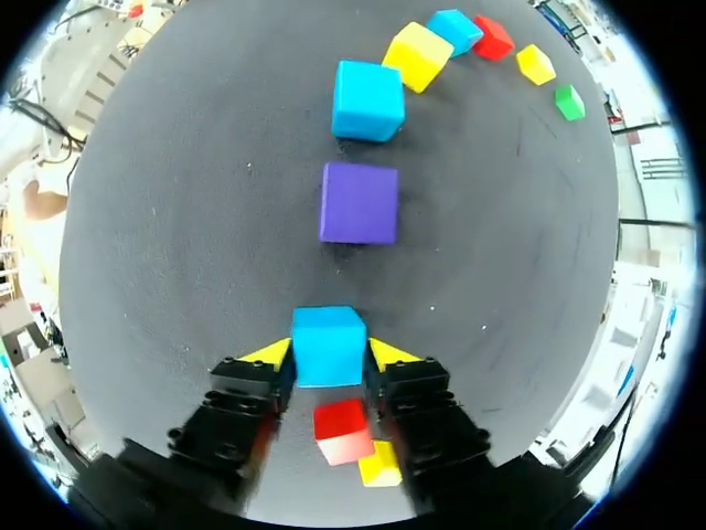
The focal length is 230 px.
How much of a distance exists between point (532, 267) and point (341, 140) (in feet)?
0.53

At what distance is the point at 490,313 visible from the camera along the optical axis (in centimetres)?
12.9

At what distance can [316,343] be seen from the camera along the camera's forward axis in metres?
0.09

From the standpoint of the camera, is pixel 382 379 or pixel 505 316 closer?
pixel 382 379

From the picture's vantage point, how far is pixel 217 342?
116mm

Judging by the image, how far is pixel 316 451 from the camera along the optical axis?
13.0 centimetres

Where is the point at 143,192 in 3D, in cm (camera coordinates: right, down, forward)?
(-11.9, -4.0, 10.2)

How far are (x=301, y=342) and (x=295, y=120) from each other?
0.355ft

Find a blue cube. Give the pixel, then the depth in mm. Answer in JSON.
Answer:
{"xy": [327, 345], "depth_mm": 89}

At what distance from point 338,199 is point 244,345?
0.09 meters

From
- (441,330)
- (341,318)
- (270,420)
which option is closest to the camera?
(270,420)

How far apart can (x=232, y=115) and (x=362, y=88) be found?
73 mm

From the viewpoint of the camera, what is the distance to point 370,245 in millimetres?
117

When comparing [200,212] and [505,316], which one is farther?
[505,316]

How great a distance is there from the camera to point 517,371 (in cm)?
14.0

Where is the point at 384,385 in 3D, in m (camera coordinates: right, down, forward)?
(0.015, 0.042, 0.067)

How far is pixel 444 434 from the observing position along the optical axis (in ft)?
0.15

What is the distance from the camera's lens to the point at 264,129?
0.348ft
